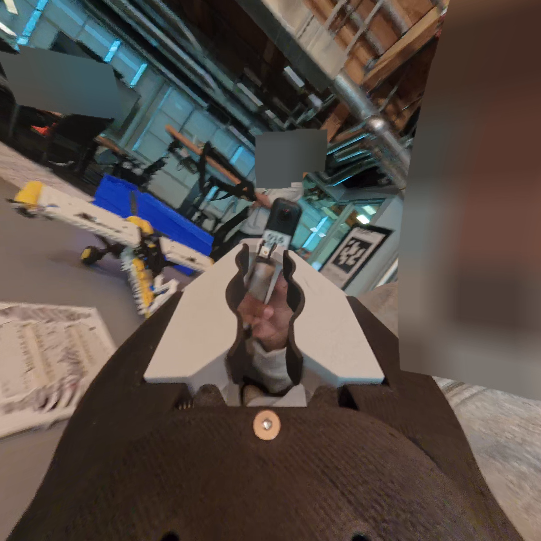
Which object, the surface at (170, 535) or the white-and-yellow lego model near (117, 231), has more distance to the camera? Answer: the white-and-yellow lego model near (117, 231)
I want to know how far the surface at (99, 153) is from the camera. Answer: 4.14 metres
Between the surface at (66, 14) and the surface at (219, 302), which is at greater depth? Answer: the surface at (66, 14)
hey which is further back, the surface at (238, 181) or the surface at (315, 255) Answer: the surface at (315, 255)
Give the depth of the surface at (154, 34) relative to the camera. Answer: 4.17 metres
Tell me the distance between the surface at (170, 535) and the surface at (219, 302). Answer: 0.06 metres
